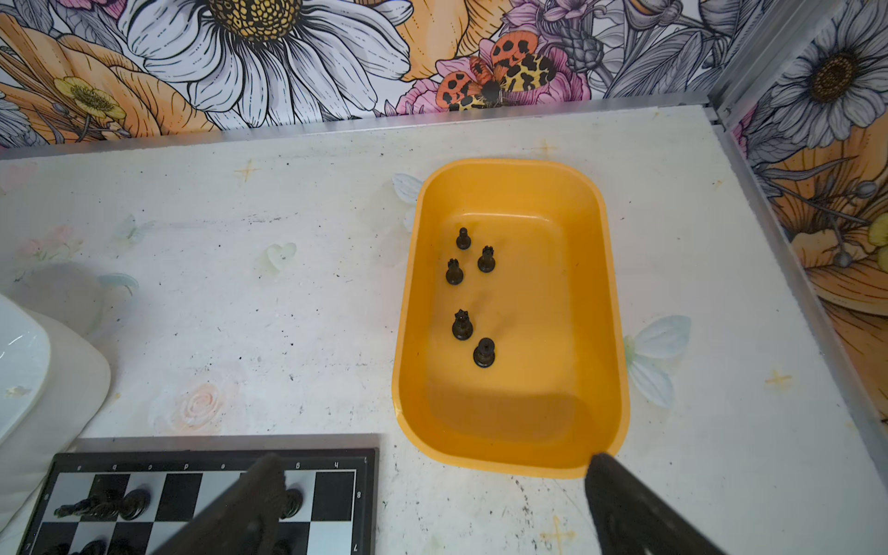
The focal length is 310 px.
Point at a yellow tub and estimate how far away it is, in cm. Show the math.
Pixel: (525, 417)
Edges: (505, 472), (527, 161)
Size in pixels = sqrt((527 - 505)**2 + (472 - 161)**2) = 312 px
True size ~ 24.5 cm
Distance from the camera = focal length * true size / size in pixels = 310 * 24.5 / 312 = 24.3 cm
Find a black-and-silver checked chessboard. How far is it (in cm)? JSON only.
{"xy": [186, 478], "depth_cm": 25.4}
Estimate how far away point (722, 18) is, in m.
0.351
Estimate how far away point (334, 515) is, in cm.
23.8
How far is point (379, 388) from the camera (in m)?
0.288
